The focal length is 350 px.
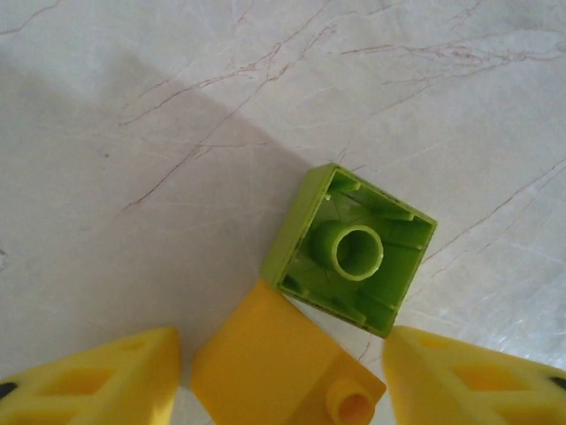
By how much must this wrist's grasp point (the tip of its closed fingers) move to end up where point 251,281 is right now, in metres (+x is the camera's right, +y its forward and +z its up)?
(-0.008, 0.006, 0.016)

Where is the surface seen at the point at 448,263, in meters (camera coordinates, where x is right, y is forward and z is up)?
(0.056, 0.114, -0.016)

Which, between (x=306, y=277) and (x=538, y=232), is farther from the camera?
(x=538, y=232)

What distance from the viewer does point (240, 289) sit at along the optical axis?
0.321ft

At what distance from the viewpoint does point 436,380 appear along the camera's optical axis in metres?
0.064

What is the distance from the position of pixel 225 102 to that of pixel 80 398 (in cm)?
7.4

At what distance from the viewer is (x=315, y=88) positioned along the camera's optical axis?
0.101 m

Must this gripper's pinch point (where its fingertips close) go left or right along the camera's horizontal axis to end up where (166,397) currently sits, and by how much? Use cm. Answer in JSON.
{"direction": "left", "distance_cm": 2.8}

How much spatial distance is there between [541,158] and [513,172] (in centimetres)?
1.3

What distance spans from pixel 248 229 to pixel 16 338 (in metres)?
0.064

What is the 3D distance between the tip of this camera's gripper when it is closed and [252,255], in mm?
25

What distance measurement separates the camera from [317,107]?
0.332 ft

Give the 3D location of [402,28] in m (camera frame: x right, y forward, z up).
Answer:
(0.039, 0.107, 0.057)

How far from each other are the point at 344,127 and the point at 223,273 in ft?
0.181

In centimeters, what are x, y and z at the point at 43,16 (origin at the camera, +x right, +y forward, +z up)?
(-5.7, 8.4, 4.8)

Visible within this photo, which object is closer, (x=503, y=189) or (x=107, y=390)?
(x=107, y=390)

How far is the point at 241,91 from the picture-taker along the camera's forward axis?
96mm

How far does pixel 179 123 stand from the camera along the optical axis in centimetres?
9.2

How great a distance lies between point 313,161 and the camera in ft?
0.333

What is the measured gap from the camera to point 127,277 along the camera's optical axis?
91 millimetres

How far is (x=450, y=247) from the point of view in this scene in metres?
0.114

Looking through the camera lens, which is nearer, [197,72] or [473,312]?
[197,72]

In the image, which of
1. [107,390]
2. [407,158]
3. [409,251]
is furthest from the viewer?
[407,158]

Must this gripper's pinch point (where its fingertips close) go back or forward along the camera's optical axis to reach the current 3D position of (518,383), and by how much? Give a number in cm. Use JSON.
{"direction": "back", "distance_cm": 3.0}

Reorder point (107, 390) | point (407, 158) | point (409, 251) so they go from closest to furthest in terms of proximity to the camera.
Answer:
point (107, 390) < point (409, 251) < point (407, 158)

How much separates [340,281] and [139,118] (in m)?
0.069

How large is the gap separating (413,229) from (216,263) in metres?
0.053
